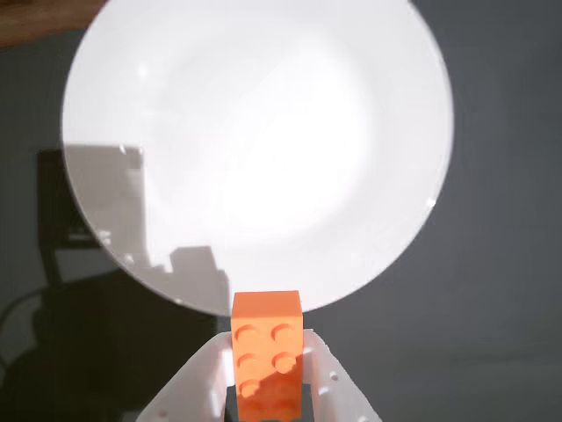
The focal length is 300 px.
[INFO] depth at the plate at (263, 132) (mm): 154
